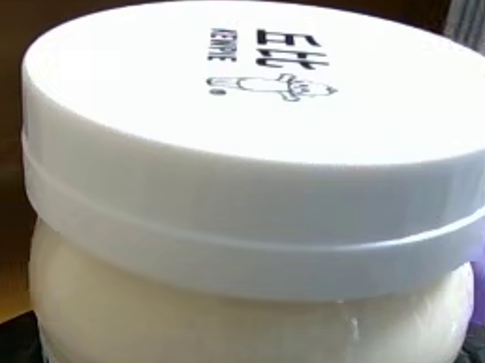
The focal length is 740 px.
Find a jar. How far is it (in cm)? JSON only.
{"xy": [265, 273], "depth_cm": 6.1}
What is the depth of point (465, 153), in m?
0.06
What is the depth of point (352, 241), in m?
0.06
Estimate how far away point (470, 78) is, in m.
0.08
